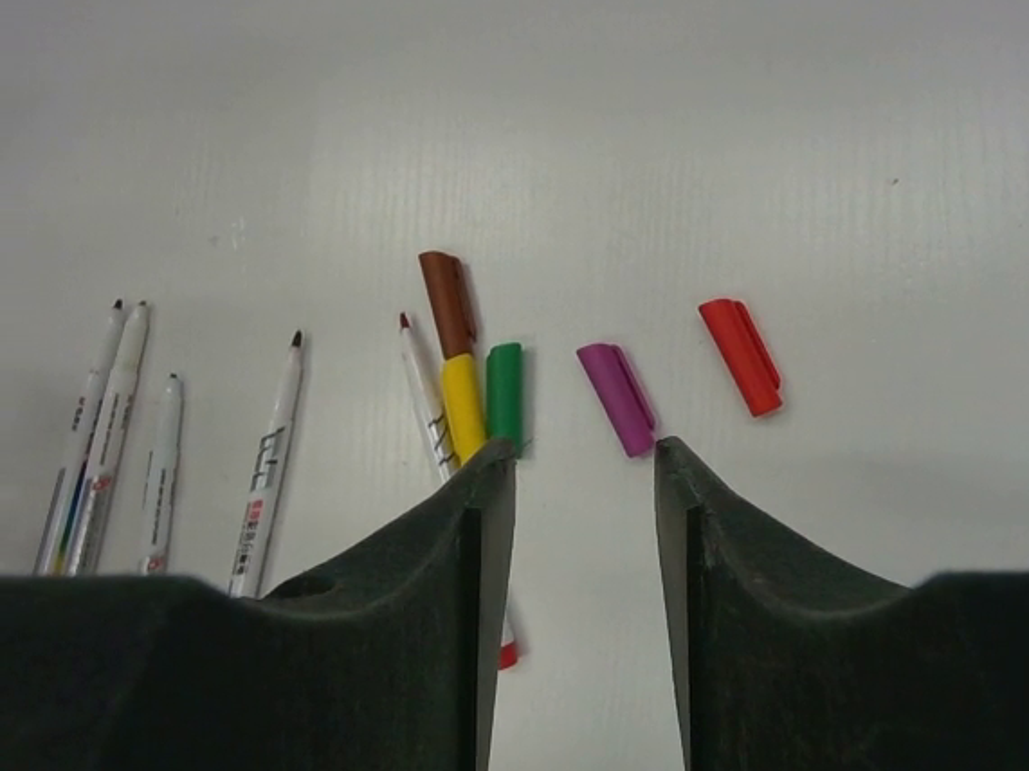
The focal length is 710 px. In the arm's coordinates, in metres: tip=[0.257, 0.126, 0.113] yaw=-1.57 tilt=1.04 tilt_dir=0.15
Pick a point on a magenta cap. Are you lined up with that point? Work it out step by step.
Magenta cap: at (615, 397)
Going straight down, the gripper lands at: (661, 458)
Offset right in the image ≈ -0.014 m
Offset up in the image ≈ 0.021 m
Image right, in the arm's axes = (cos(yaw), sin(yaw)) = (cos(-1.57), sin(-1.57)) = (0.001, -1.000)
Image up, in the arm's axes = (-sin(yaw), cos(yaw)) = (1.000, 0.001)
Move = offset right · image right + offset up · image up = -0.014 · (0.001, -1.000) + 0.021 · (1.000, 0.001) = (0.021, 0.014) m
Goal = tip + move = (0.257, 0.126) + (0.021, 0.014) = (0.278, 0.140) m
Length of the move = √(0.021² + 0.014²) = 0.025 m
Lined up (within 0.02 m)? 0.025 ≥ 0.02, so no
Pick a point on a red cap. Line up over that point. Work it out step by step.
Red cap: at (741, 355)
Going straight down, the gripper lands at: (661, 458)
Offset right in the image ≈ 0.029 m
Offset up in the image ≈ 0.034 m
Image right, in the arm's axes = (cos(yaw), sin(yaw)) = (cos(-1.57), sin(-1.57)) = (0.001, -1.000)
Image up, in the arm's axes = (-sin(yaw), cos(yaw)) = (1.000, 0.001)
Move = offset right · image right + offset up · image up = 0.029 · (0.001, -1.000) + 0.034 · (1.000, 0.001) = (0.034, -0.029) m
Goal = tip + move = (0.257, 0.126) + (0.034, -0.029) = (0.291, 0.097) m
Length of the move = √(0.034² + (-0.029)²) = 0.045 m
Lined up before moving (within 0.02 m)? 0.045 ≥ 0.02, so no
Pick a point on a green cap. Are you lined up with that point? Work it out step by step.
Green cap: at (503, 393)
Going straight down, the gripper lands at: (661, 458)
Offset right in the image ≈ -0.054 m
Offset up in the image ≈ 0.024 m
Image right, in the arm's axes = (cos(yaw), sin(yaw)) = (cos(-1.57), sin(-1.57)) = (0.001, -1.000)
Image up, in the arm's axes = (-sin(yaw), cos(yaw)) = (1.000, 0.001)
Move = offset right · image right + offset up · image up = -0.054 · (0.001, -1.000) + 0.024 · (1.000, 0.001) = (0.024, 0.054) m
Goal = tip + move = (0.257, 0.126) + (0.024, 0.054) = (0.281, 0.180) m
Length of the move = √(0.024² + 0.054²) = 0.059 m
Lined up (within 0.02 m)? 0.059 ≥ 0.02, so no
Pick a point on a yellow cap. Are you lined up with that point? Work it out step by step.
Yellow cap: at (462, 404)
Going straight down, the gripper lands at: (661, 458)
Offset right in the image ≈ -0.070 m
Offset up in the image ≈ 0.021 m
Image right, in the arm's axes = (cos(yaw), sin(yaw)) = (cos(-1.57), sin(-1.57)) = (0.001, -1.000)
Image up, in the arm's axes = (-sin(yaw), cos(yaw)) = (1.000, 0.001)
Move = offset right · image right + offset up · image up = -0.070 · (0.001, -1.000) + 0.021 · (1.000, 0.001) = (0.021, 0.070) m
Goal = tip + move = (0.257, 0.126) + (0.021, 0.070) = (0.278, 0.196) m
Length of the move = √(0.021² + 0.070²) = 0.073 m
Lined up (within 0.02 m)? 0.073 ≥ 0.02, so no
